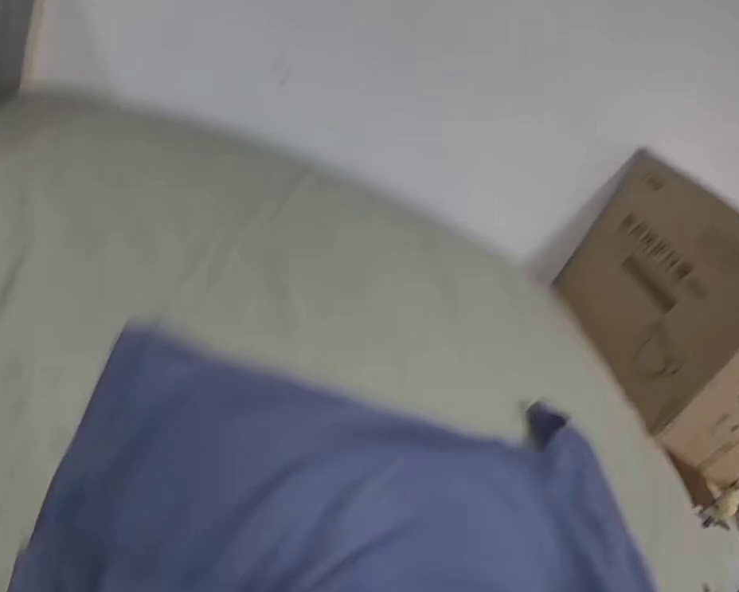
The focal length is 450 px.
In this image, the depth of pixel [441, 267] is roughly 82.9 cm.
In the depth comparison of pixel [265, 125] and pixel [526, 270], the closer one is pixel [265, 125].
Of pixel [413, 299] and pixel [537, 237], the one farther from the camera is pixel [537, 237].
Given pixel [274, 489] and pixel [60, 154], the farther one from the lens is pixel [60, 154].
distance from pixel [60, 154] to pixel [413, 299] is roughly 56.1 cm
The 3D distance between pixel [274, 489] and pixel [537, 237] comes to 120.7 cm.
